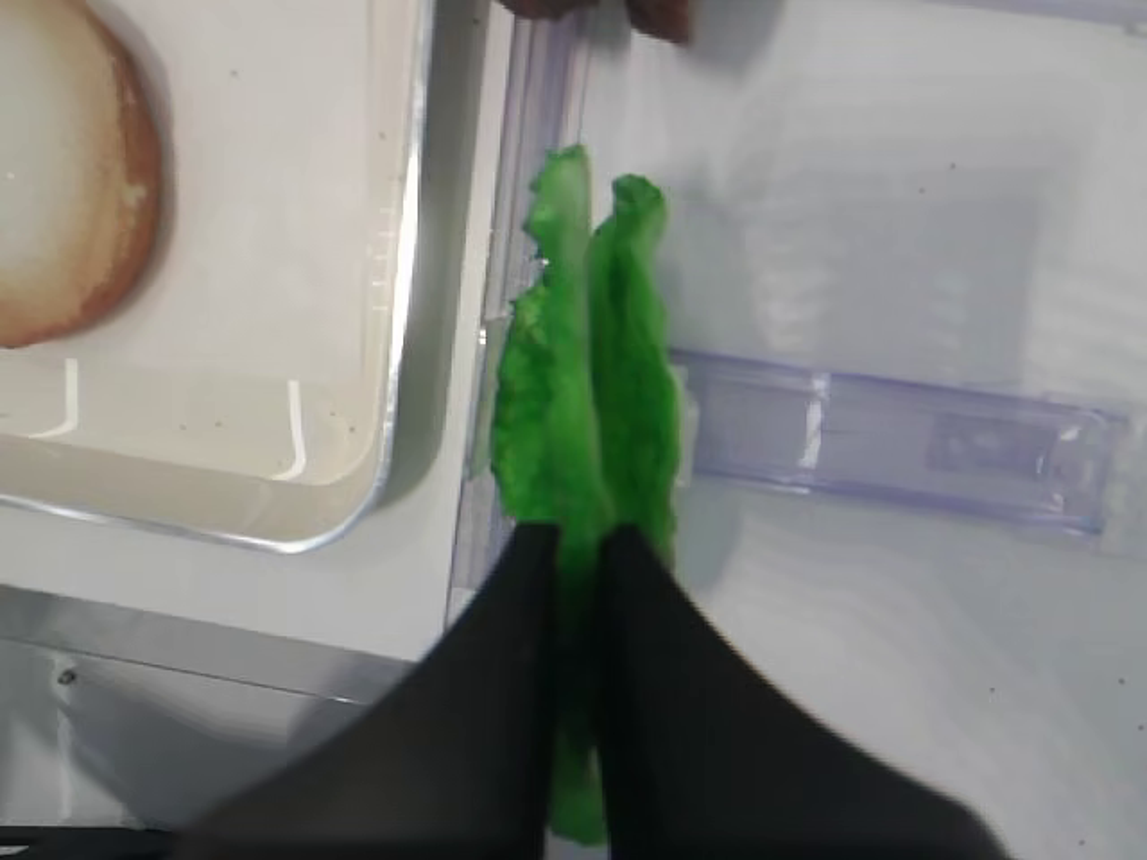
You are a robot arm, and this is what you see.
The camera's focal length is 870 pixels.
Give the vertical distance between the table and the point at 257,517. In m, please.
about 0.019 m
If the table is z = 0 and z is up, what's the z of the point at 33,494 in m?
about 0.024 m
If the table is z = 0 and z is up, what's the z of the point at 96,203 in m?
about 0.018 m
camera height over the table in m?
about 0.235 m
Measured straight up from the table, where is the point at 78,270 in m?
about 0.019 m
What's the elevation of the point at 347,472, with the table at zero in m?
about 0.000 m
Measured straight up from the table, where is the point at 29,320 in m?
about 0.018 m
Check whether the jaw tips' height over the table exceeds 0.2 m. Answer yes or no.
no
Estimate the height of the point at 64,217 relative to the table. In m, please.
about 0.019 m
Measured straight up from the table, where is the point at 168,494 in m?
about 0.016 m
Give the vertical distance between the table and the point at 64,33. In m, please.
about 0.018 m
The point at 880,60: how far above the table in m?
about 0.000 m
